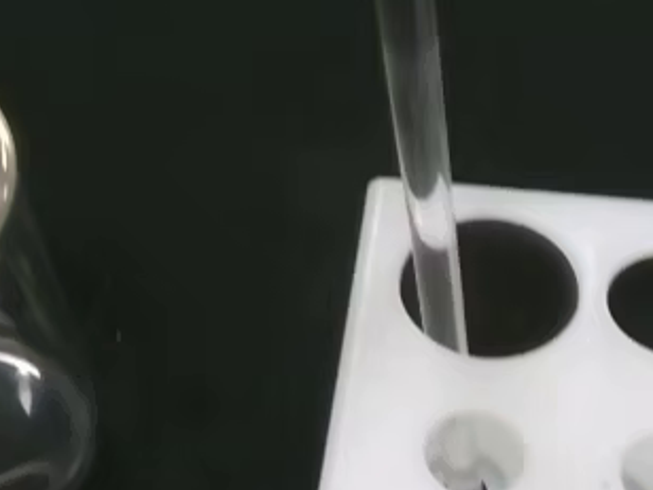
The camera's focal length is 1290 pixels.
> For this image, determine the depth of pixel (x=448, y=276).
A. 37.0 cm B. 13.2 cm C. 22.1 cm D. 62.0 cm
C
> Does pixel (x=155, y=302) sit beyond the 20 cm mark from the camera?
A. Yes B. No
A
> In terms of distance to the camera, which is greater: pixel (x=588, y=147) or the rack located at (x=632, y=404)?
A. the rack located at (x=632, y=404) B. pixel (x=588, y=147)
B
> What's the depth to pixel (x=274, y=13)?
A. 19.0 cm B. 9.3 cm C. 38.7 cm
C
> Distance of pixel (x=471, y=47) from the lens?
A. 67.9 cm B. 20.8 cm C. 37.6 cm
C
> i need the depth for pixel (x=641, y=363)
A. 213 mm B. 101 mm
A
